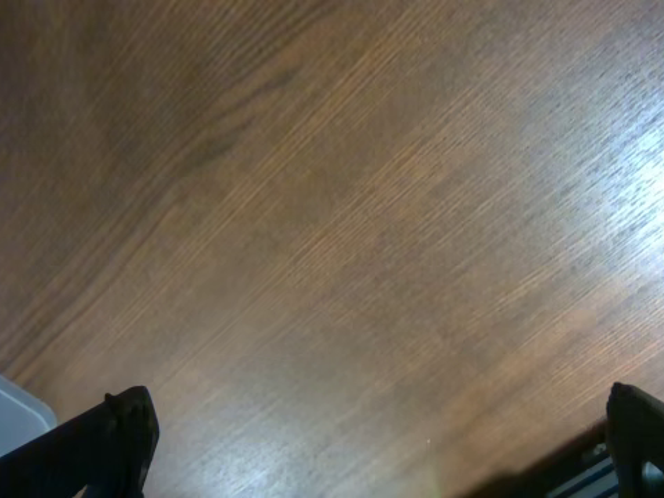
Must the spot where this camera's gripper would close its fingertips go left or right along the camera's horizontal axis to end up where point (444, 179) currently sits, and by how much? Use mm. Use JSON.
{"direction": "right", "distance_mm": 56}

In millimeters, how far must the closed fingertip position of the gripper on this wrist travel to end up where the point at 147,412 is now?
46

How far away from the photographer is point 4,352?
33.4 centimetres

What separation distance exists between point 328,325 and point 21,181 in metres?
0.204

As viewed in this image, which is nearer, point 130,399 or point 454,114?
point 130,399

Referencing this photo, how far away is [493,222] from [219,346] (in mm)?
197

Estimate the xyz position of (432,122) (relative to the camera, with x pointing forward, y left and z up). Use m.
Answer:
(0.240, -0.055, 0.069)

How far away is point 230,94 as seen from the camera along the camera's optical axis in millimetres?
248

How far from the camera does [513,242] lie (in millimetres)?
261

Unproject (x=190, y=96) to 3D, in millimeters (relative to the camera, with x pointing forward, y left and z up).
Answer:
(251, 77, 84)

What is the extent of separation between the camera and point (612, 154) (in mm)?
234

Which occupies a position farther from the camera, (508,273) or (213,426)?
(213,426)

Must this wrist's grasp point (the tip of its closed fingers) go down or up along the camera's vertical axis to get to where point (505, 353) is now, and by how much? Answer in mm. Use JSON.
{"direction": "down", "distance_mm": 35}

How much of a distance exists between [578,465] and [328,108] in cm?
30.9

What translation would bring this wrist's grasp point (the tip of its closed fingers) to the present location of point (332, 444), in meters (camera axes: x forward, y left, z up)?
(0.241, 0.007, -0.112)

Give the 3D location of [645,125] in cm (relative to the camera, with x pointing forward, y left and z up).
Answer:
(22.7, -16.9, 6.7)

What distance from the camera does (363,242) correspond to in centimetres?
27.2

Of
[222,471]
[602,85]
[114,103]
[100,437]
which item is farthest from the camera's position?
[222,471]

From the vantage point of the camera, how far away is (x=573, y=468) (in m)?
0.318

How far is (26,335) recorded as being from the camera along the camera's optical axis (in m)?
0.326

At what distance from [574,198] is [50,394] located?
1.256 ft

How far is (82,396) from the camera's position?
0.342 metres

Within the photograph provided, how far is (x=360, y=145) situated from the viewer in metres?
0.250

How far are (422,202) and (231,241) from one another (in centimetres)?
11.8

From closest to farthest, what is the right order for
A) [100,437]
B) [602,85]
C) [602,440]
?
[100,437] < [602,85] < [602,440]

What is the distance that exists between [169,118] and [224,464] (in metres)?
0.258

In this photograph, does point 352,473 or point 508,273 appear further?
point 352,473
